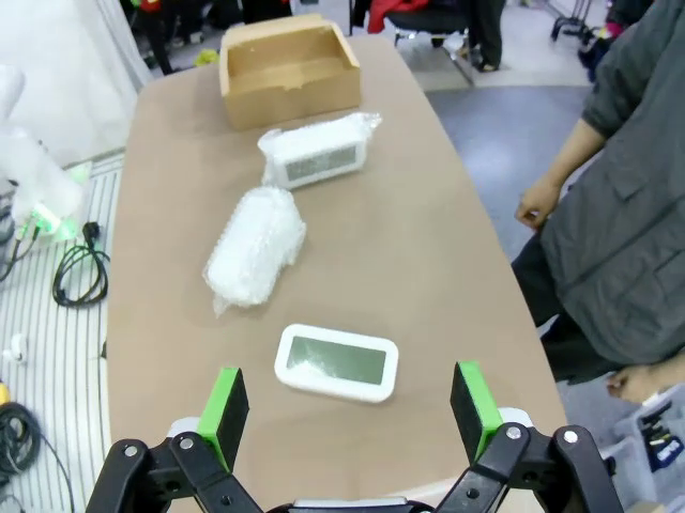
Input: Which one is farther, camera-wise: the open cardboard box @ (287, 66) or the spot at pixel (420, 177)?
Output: The open cardboard box @ (287, 66)
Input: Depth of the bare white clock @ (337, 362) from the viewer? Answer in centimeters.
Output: 42.7 cm
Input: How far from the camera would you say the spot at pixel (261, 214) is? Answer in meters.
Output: 0.480 m
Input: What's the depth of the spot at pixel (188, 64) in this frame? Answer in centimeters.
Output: 225.8 cm
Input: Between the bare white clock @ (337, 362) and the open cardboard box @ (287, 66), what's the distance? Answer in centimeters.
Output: 63.9 cm
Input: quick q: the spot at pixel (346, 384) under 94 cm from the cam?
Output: Yes
